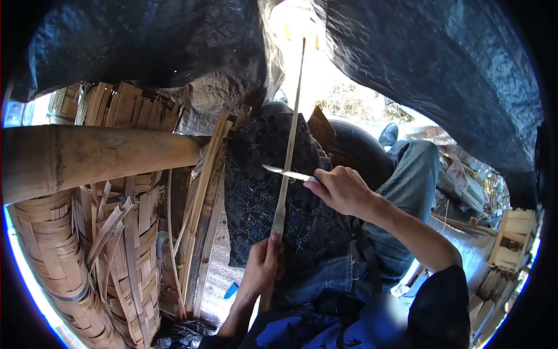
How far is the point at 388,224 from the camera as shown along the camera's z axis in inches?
9.93

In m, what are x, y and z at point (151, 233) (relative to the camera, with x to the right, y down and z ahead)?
(-0.362, 0.192, 0.402)

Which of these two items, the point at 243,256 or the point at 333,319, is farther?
the point at 243,256

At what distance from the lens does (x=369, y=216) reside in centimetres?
26.9

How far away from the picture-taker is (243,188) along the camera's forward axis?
0.35m

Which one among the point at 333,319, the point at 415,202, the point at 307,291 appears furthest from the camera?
the point at 415,202

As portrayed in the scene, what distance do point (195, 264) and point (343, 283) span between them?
1.575 feet

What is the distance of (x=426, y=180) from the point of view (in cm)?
32.8

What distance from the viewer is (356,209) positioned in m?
0.28

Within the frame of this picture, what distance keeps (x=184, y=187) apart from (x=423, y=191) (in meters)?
0.69

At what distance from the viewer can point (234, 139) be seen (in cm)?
38.2

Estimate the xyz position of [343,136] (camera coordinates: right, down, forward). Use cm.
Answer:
(25.5, -11.4, 63.4)

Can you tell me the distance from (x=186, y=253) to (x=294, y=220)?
0.43 meters

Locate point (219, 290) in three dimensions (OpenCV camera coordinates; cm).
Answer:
(-20.2, 44.3, 50.6)

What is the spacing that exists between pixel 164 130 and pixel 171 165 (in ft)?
0.41

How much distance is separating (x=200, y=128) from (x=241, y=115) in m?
0.36

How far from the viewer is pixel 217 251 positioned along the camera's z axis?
497 millimetres

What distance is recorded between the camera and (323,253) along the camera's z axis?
12.28 inches

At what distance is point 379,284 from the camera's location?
25.9 cm

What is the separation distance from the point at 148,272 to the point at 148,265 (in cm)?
2.8

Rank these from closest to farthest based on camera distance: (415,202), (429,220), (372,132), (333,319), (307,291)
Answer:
1. (333,319)
2. (307,291)
3. (415,202)
4. (429,220)
5. (372,132)

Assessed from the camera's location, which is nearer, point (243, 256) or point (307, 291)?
point (307, 291)

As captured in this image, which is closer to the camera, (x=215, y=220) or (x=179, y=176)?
(x=215, y=220)
